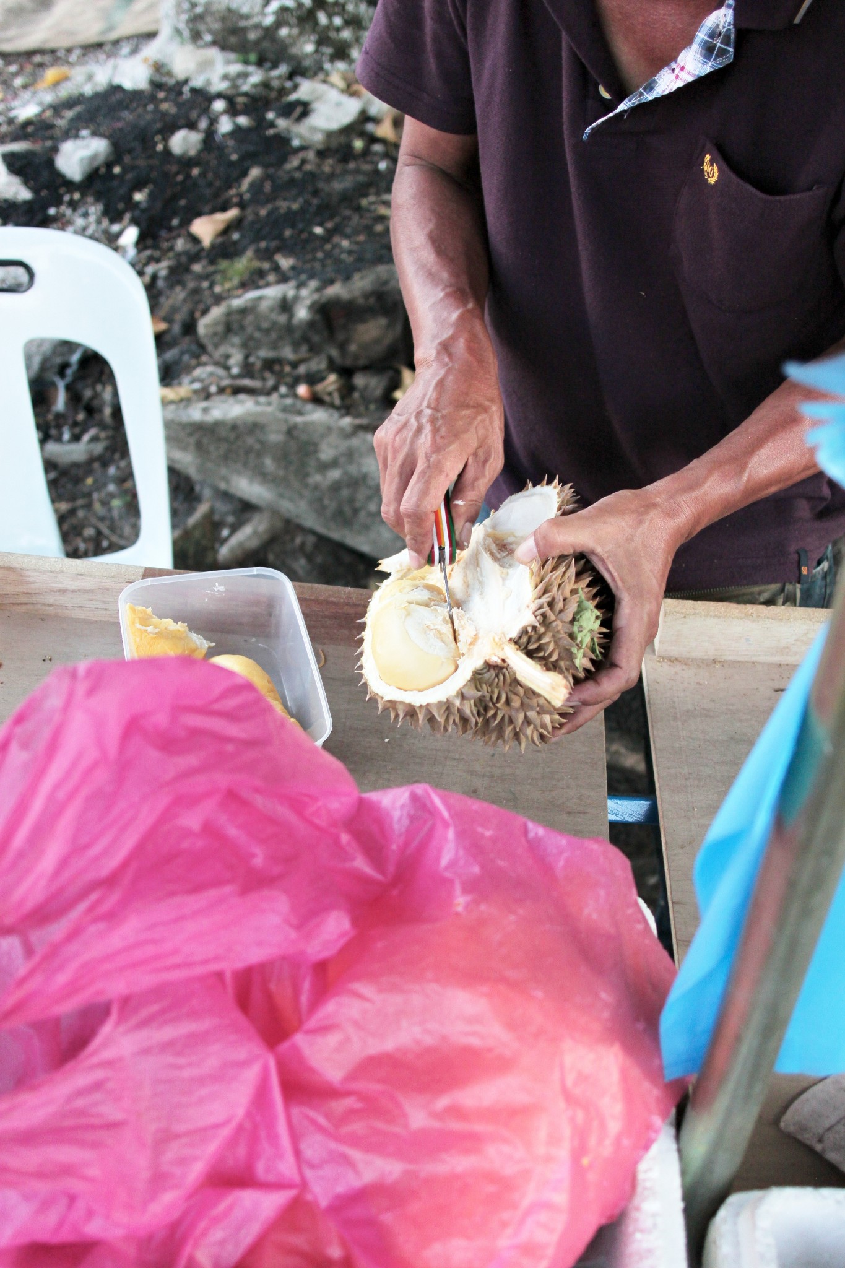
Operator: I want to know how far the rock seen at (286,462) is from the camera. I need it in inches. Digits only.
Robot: 71.3
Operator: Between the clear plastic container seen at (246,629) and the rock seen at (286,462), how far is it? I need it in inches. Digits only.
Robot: 33.1
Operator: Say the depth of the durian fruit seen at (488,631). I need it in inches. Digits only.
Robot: 36.1
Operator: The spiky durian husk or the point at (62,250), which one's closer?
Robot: spiky durian husk
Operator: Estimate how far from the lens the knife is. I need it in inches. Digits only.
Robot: 36.3
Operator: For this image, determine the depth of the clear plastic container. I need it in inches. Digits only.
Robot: 39.6
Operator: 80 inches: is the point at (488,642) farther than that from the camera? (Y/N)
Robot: N
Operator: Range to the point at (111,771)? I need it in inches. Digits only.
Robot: 22.7
